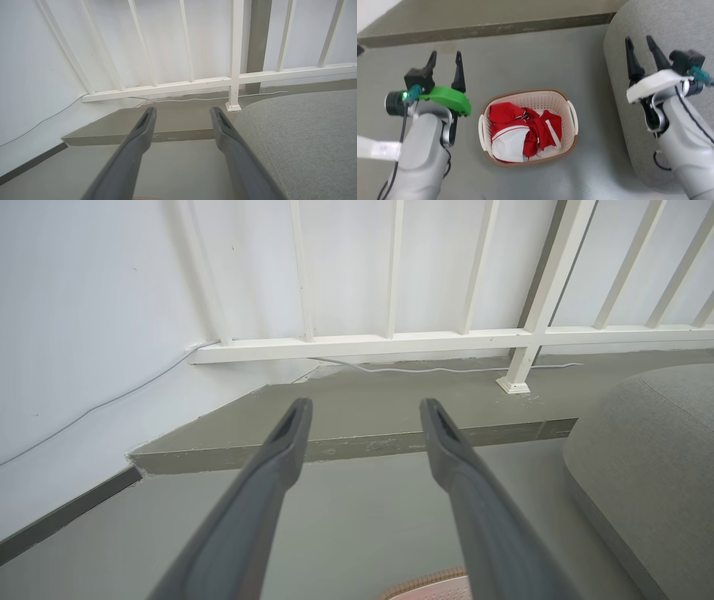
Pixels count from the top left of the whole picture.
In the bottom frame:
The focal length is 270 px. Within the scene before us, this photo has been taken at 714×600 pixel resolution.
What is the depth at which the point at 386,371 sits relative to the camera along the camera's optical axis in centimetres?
87.4

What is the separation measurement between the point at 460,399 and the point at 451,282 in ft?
1.20

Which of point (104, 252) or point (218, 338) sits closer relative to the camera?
point (104, 252)

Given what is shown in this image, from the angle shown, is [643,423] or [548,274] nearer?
[643,423]

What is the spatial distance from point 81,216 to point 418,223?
70.4cm

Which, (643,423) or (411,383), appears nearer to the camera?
(643,423)

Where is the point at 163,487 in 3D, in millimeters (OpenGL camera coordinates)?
(-435, -219, -609)

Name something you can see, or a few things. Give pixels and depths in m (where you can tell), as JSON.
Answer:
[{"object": "white railing", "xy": [390, 338], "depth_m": 0.650}, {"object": "pale cable", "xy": [446, 368]}]

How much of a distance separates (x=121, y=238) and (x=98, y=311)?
13.0 centimetres

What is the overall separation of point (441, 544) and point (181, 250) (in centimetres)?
74.4

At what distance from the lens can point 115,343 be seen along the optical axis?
489mm

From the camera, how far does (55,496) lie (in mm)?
505

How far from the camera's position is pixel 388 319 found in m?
0.63

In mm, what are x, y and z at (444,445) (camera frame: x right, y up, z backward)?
(27, -17, -83)

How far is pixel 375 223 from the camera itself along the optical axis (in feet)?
2.36

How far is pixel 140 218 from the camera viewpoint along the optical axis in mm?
446

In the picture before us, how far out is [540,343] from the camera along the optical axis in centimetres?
70.1

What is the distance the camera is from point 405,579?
46.2 cm
